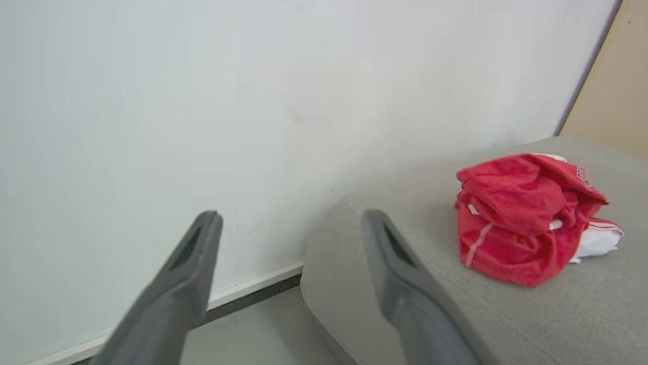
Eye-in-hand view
The spot at pixel (386, 204) and the spot at pixel (603, 187): which of them is farther from the lens?
spot at pixel (603, 187)
Point to the clothing. Not visible? Then just say "can't see it".
(515, 228)
depth from camera for the seat located at (610, 341)
Report lengths in centimeters. Digits only. Not visible? Then just say "can't see it".
39.0
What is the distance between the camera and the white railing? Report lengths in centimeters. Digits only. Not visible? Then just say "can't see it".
can't see it
Quick sanity check: the spot at pixel (10, 69) more than 70cm out from the camera? (Y/N)
N
